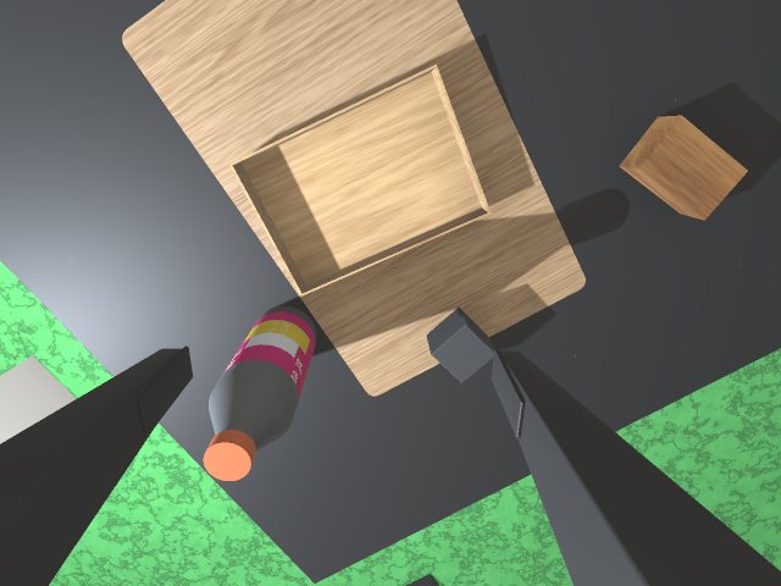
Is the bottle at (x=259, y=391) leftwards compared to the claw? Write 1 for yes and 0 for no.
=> 1
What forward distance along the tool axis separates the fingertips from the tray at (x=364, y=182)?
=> Roughly 0.325 m
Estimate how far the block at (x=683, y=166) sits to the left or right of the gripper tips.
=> Right by 0.267 m
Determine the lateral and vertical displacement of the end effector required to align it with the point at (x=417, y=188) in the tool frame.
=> Right by 0.042 m; up by 0.003 m
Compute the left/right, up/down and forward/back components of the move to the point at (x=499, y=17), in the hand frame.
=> Right by 0.108 m; up by 0.142 m; forward by 0.331 m
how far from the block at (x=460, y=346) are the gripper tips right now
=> Roughly 0.324 m
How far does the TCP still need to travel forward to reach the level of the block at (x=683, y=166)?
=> Roughly 0.297 m
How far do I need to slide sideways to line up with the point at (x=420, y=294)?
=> Right by 0.047 m
